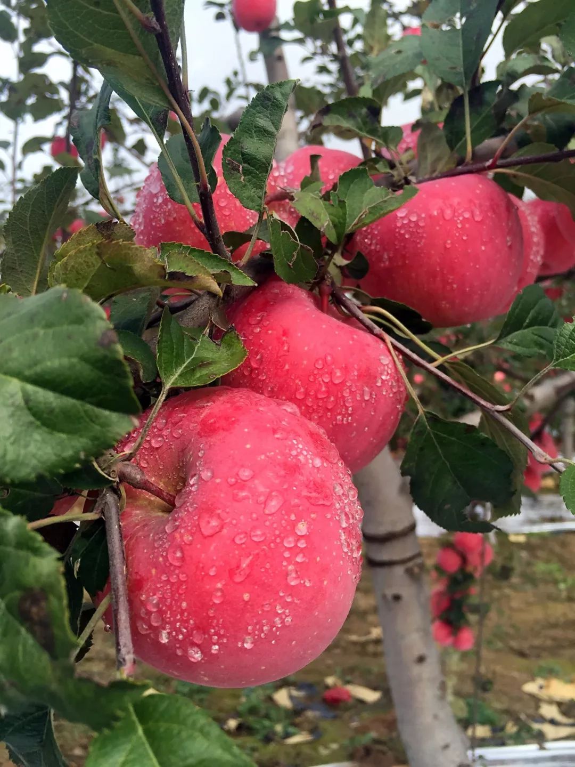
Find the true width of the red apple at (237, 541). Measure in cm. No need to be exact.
Roughly 9 cm.

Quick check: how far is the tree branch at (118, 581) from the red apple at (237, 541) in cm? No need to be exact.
Roughly 4 cm.

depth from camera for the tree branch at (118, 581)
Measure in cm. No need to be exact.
Roughly 24 cm.

